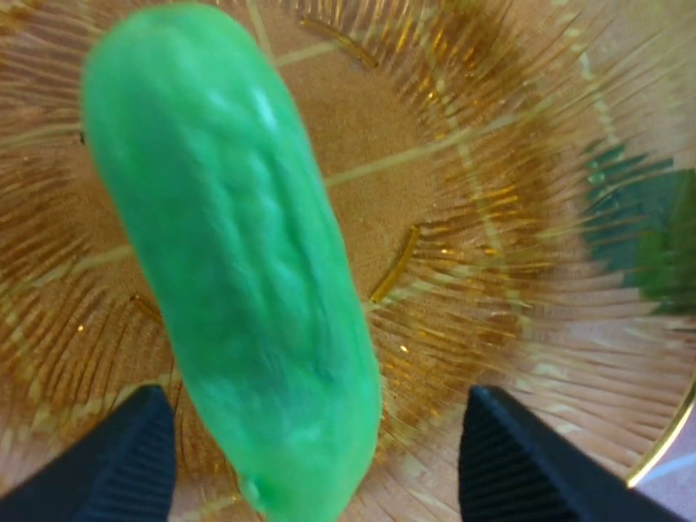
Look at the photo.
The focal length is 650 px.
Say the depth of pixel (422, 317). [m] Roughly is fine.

0.20m

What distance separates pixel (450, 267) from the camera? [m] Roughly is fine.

0.20m

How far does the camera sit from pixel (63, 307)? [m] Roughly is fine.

0.18m

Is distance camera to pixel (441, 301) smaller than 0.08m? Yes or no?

no

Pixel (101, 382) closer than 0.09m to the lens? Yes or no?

no

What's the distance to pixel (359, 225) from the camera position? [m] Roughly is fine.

0.19m

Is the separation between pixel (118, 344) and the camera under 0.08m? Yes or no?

no

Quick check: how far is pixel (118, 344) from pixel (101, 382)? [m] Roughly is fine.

0.01m

